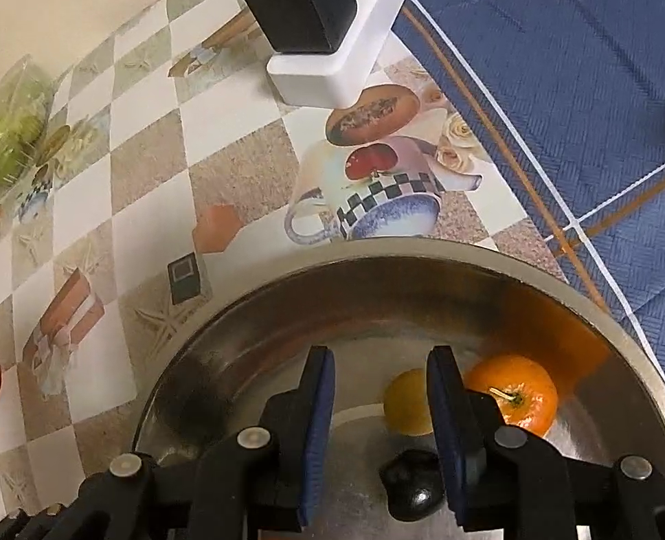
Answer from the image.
For my depth test, please say which of the dark plum at column 413, row 484 and the steel bowl at column 379, row 301 is the farther object.
The steel bowl.
Is point column 62, row 131 more remote from the camera than point column 299, row 465? (yes/no)
Yes.
Find the depth of point column 646, row 117. Round it.
17cm.
I want to know how far point column 253, row 204 is from the camera. Round it.
22cm.
Say how far the dark plum at column 413, row 484 is from the steel bowl at column 379, row 301. Round it.
7cm.
What's the depth to point column 567, row 14? Round it.
20cm.
Length of the straight line joining point column 540, row 430 and point column 567, row 14? Round it.
24cm.
Is distance camera to point column 653, row 227 smaller than 11cm? (yes/no)
No.
